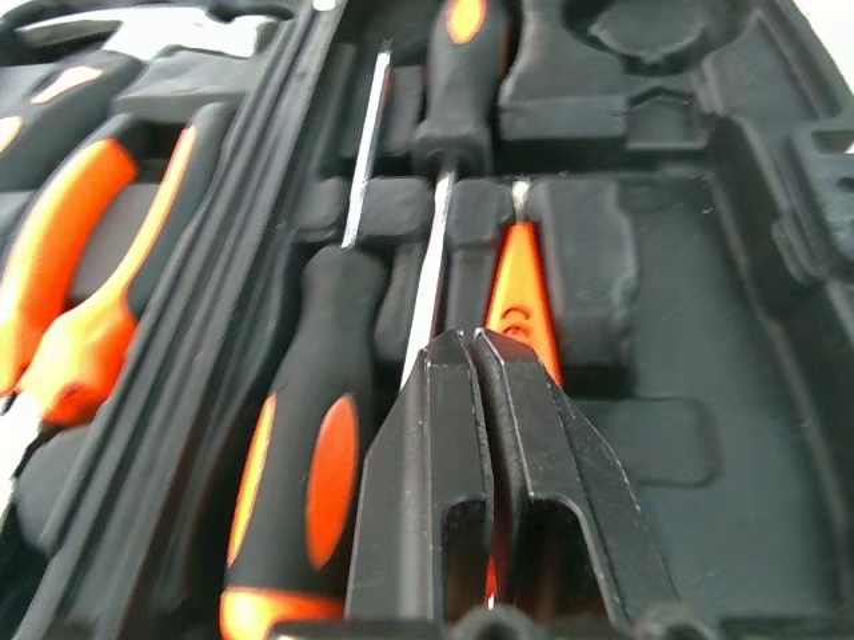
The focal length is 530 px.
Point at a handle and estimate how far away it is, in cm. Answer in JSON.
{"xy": [467, 60], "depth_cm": 15.3}
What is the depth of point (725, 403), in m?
0.11
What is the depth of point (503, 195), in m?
0.13
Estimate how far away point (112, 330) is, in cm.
11.3
